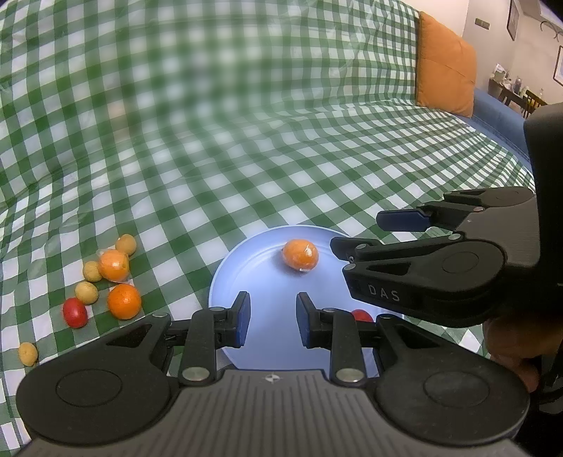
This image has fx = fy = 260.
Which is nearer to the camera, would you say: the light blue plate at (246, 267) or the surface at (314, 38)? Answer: the light blue plate at (246, 267)
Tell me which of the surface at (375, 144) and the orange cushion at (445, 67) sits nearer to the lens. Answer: the surface at (375, 144)
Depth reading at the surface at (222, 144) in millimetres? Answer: 459 mm
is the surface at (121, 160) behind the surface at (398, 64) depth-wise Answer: no
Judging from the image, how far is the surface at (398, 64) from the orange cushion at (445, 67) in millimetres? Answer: 281 mm
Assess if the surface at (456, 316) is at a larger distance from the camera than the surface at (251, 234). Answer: no
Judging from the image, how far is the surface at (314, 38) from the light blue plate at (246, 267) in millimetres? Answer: 605 mm
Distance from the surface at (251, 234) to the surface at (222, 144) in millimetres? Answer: 222 mm
